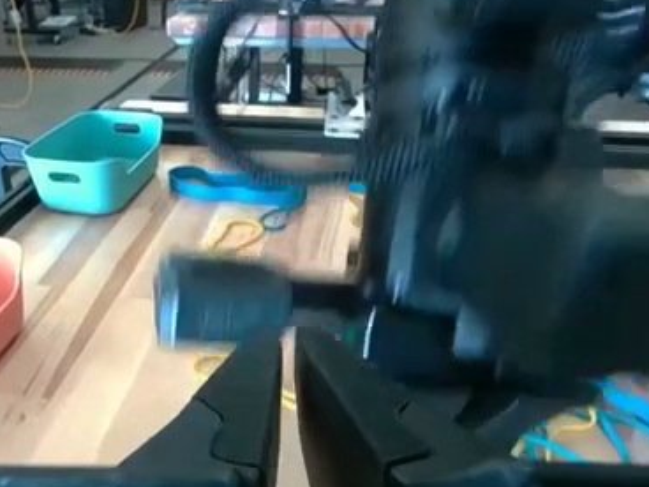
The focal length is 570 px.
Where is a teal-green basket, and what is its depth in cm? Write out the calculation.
Position in the image: (69, 175)
Endpoints: (27, 162), (156, 162)
Size in the image = 156 − 27 = 129 px
Real size ≈ 13.0 cm
Depth = focal length × real size ÷ size in the image = 570 × 13.0 ÷ 129 = 57.4 cm
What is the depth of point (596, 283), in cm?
10.6
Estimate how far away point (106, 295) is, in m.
0.444
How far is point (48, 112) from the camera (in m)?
3.585
